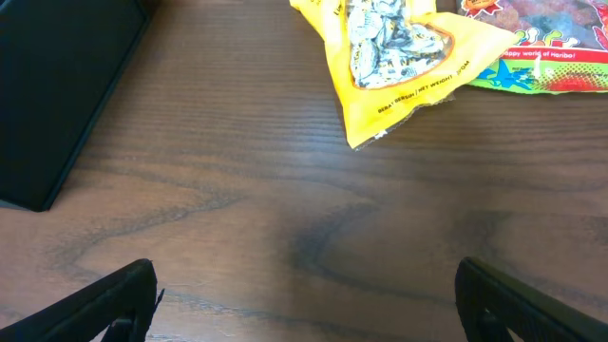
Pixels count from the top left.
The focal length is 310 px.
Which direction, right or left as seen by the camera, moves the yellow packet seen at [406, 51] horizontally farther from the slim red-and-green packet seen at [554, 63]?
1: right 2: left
2
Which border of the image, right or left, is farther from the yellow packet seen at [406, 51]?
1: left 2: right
1
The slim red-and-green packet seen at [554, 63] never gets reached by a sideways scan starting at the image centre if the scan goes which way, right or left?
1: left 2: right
1
